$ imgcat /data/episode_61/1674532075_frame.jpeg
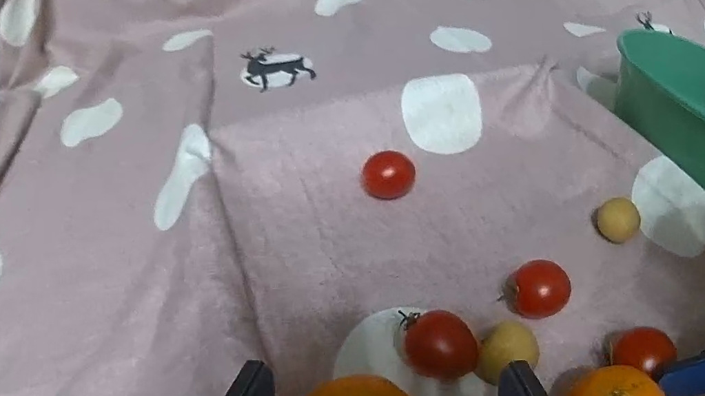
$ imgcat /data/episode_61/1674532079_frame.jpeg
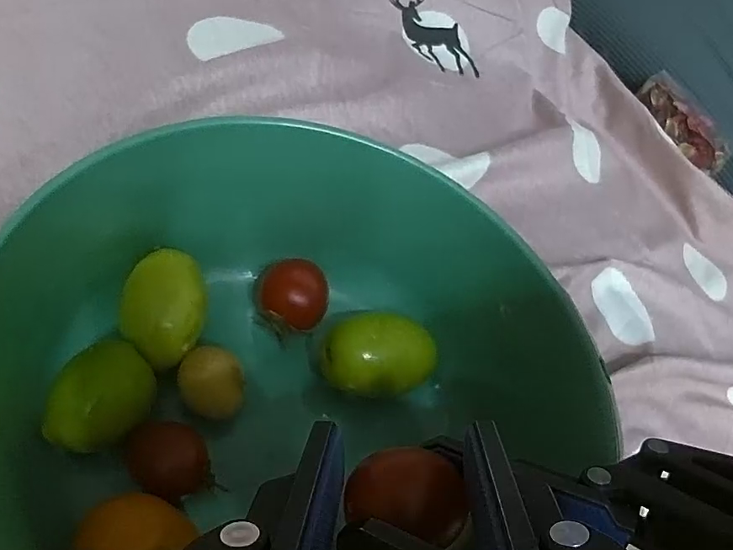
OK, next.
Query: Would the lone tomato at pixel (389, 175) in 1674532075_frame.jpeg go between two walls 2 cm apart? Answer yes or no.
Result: no
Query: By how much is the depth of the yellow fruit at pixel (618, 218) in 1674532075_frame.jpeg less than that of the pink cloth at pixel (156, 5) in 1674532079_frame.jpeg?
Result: 7.8 cm
